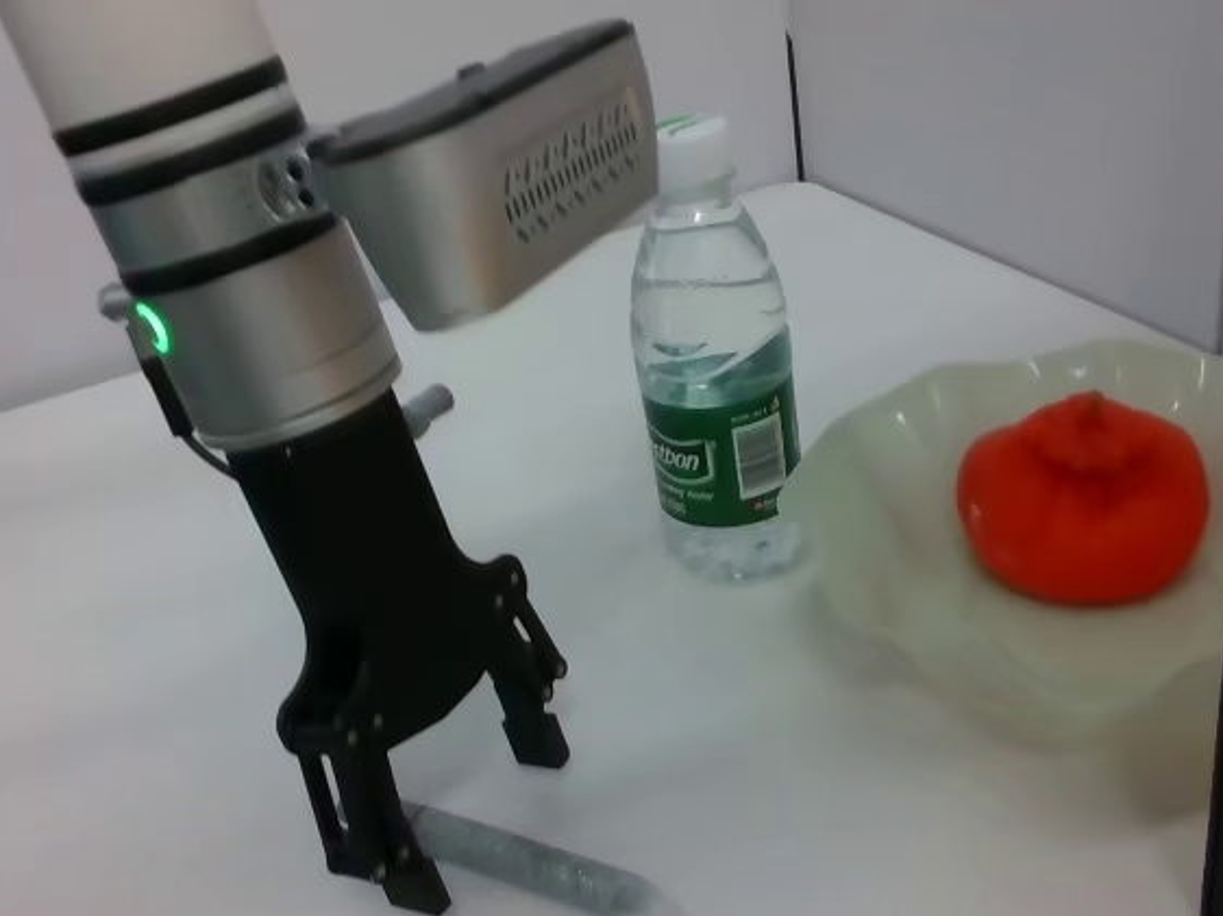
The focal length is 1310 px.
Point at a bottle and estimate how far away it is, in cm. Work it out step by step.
Pixel: (710, 331)
Endpoints: (677, 118), (748, 578)
Span in pixels = √((748 - 677)² + (578 - 118)²) = 465 px
True span ≈ 18.0 cm
Distance = focal length · true span / span in pixels = 1310 · 18.0 / 465 = 50.7 cm
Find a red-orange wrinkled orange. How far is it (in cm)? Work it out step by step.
Pixel: (1082, 499)
Endpoints: (1043, 407), (1131, 599)
Span in pixels = √((1131 - 1043)² + (599 - 407)²) = 211 px
True span ≈ 7.5 cm
Distance = focal length · true span / span in pixels = 1310 · 7.5 / 211 = 46.6 cm
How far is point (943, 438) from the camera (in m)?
0.534
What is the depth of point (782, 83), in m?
0.927
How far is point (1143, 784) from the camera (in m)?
0.408
